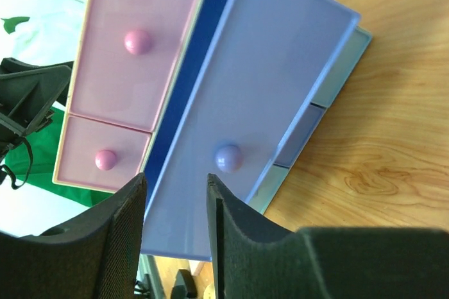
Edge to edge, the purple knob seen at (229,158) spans 2 cm.
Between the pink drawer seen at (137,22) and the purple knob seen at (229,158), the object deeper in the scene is the pink drawer.
